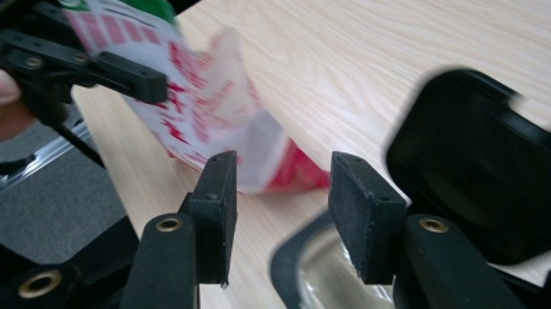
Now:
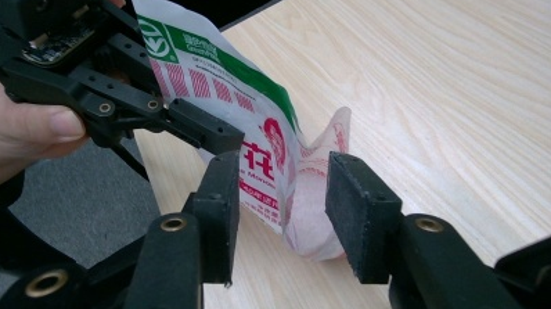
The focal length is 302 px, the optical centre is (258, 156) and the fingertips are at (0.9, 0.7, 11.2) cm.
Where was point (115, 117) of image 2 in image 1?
[45, 71]
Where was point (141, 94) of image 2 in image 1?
[68, 50]
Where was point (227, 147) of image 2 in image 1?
[151, 93]
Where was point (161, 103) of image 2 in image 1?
[87, 57]
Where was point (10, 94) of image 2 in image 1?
out of view
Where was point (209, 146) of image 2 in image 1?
[138, 92]
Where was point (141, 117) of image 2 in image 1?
[71, 70]
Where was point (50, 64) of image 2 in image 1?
out of view
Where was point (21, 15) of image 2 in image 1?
out of view
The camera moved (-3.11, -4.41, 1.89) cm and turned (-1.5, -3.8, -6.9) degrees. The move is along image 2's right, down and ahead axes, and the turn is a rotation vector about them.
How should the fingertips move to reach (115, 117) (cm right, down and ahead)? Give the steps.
Match in image 1: (45, 71)
Lens distortion: small
With the camera's turn undone = (45, 71) rotated by (1.5, 3.8, 6.9) degrees = (84, 43)
Parallax in y = 43 - 117 = -74 px
Pixels from centre = 43 - 156 = -113 px
Depth = (focal length * move down - pixels from centre * move ahead) / parallax = (302 * (-4.41) - (-113) * 1.89) / (-74) = (-1331.82 - (-213.57)) / (-74) = -1118.25 / (-74) = 15.1 cm
Right of the camera = (x - centre x) * depth / focal length = (115 - 258) * 15.1 / 302 = -7.1 cm
Down from the camera = (y - centre y) * depth / focal length = (117 - 156) * 15.1 / 302 = -1.9 cm
Offset = (right, down, depth) - fingertips = (-7.1, -1.9, 15.1) - (0.9, 0.7, 11.2) = (-8.0, -2.6, 3.9) cm
Would the fingertips close on that exact spot? no
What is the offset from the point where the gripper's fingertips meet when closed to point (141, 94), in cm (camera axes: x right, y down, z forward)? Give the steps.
Match in image 1: (68, 50)
Lens distortion: small
With the camera's turn undone = (68, 50) rotated by (1.5, 3.8, 6.9) degrees = (107, 25)
Parallax in y = 25 - 94 = -69 px
Pixels from centre = 25 - 156 = -131 px
Depth = (focal length * move down - pixels from centre * move ahead) / parallax = (302 * (-4.41) - (-131) * 1.89) / (-69) = (-1331.82 - (-247.59)) / (-69) = -1084.23 / (-69) = 15.7 cm
Right of the camera = (x - centre x) * depth / focal length = (141 - 258) * 15.7 / 302 = -6.1 cm
Down from the camera = (y - centre y) * depth / focal length = (94 - 156) * 15.7 / 302 = -3.2 cm
Offset = (right, down, depth) - fingertips = (-6.1, -3.2, 15.7) - (0.9, 0.7, 11.2) = (-7.0, -3.9, 4.5) cm
Would the fingertips close on that exact spot? no
